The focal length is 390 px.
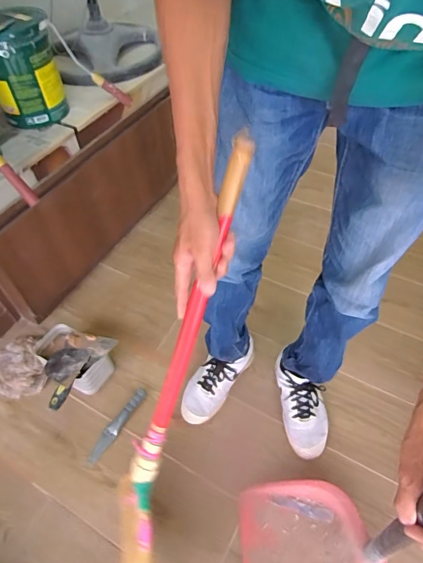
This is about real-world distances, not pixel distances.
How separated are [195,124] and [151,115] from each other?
35.52 inches

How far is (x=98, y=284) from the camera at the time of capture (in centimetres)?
125.9

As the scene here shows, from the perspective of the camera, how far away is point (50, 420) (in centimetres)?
100.4

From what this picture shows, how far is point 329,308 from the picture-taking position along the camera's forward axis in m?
0.759

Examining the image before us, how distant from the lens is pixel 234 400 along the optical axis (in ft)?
3.513

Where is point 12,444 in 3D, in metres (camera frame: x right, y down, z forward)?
(-0.497, 0.409, 0.981)

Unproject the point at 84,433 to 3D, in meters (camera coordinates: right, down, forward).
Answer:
(-0.317, 0.381, 0.981)

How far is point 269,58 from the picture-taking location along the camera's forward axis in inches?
17.88

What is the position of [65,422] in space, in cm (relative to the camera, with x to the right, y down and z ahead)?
(-37.3, 36.1, 99.9)

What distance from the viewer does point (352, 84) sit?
1.382 ft

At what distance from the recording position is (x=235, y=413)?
1060 millimetres

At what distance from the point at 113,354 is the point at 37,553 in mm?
465

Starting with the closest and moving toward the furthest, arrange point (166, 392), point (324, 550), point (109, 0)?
point (166, 392) → point (324, 550) → point (109, 0)

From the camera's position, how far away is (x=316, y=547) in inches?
31.26

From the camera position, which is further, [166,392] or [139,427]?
[139,427]

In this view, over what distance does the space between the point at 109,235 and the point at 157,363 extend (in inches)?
18.01

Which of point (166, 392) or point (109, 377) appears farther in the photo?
point (109, 377)

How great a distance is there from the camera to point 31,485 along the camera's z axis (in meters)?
0.918

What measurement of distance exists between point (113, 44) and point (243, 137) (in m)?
1.022

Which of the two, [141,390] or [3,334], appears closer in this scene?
[141,390]

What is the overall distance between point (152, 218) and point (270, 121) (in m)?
0.993

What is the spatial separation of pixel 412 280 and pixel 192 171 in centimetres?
103.1

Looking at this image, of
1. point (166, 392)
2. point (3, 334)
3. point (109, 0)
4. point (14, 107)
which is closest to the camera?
point (166, 392)
